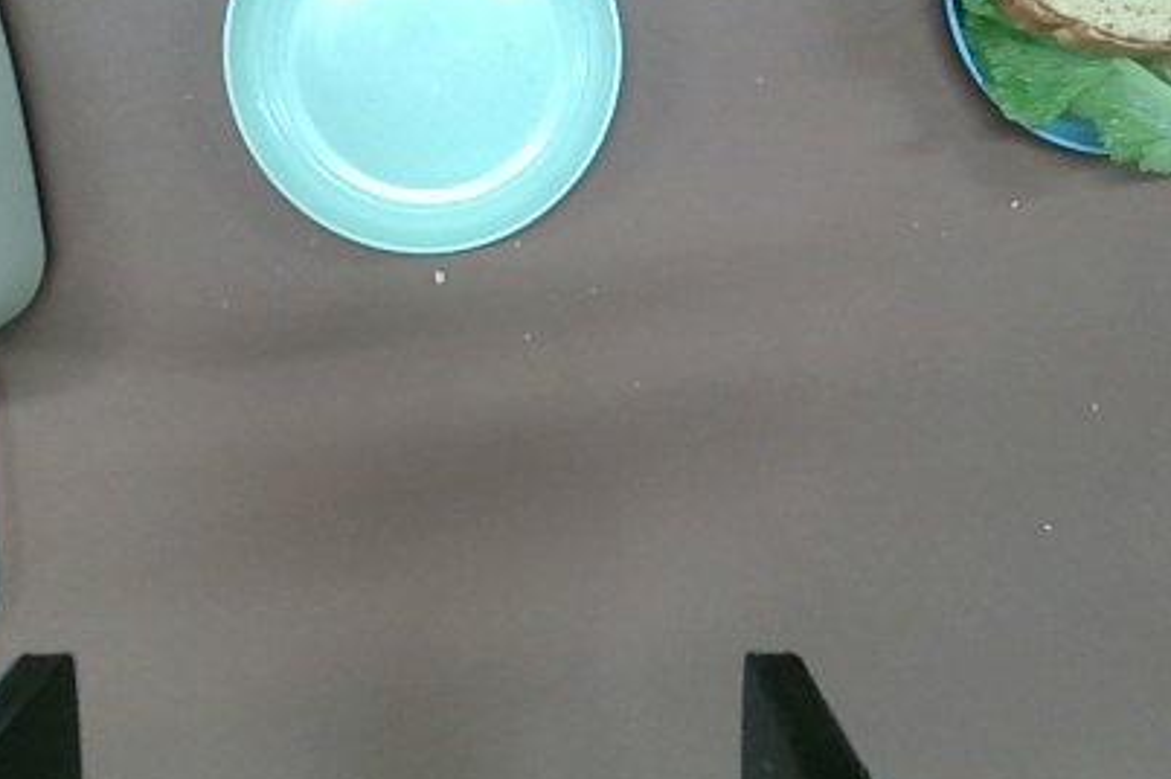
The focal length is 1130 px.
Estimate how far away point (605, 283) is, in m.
0.612
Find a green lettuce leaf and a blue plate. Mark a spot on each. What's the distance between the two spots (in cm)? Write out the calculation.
Green lettuce leaf: pixel (1157, 129), depth ≈ 54.1 cm
Blue plate: pixel (422, 21), depth ≈ 57.6 cm
Offset across the image ≈ 36.2 cm
Depth offset = 57.6 - 54.1 = 3.5 cm
Total distance = √(offset across the image² + depth offset²) = √(36.2² + 3.5²) = 36.4 cm
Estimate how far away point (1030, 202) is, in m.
0.608
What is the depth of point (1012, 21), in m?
0.537
